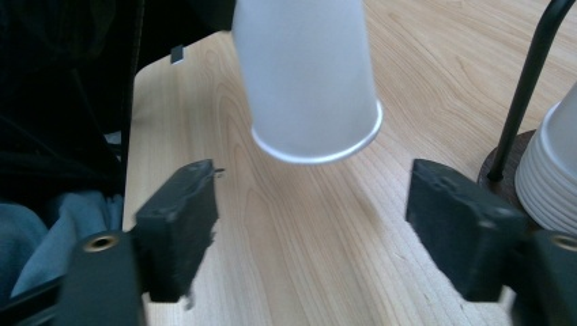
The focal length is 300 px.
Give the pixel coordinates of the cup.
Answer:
(306,75)

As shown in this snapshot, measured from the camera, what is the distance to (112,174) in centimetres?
34.3

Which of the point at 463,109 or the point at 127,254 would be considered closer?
the point at 127,254

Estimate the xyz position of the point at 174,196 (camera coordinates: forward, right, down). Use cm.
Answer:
(7.4, -2.8, 0.8)

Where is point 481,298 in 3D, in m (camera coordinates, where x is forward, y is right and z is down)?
(0.071, 0.047, 0.033)

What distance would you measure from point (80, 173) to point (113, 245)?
319mm

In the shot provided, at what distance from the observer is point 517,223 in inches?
2.52

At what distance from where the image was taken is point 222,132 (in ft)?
1.022

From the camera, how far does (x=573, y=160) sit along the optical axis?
0.130 meters

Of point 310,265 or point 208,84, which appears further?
point 208,84

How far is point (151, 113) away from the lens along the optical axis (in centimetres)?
37.6

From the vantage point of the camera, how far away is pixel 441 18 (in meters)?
0.319

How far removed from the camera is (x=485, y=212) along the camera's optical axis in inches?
2.58

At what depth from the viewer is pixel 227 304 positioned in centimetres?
20.0

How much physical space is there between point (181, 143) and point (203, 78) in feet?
0.378

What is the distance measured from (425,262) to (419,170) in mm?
115

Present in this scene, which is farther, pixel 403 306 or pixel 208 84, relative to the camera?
pixel 208 84

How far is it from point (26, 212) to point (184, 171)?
0.255 meters
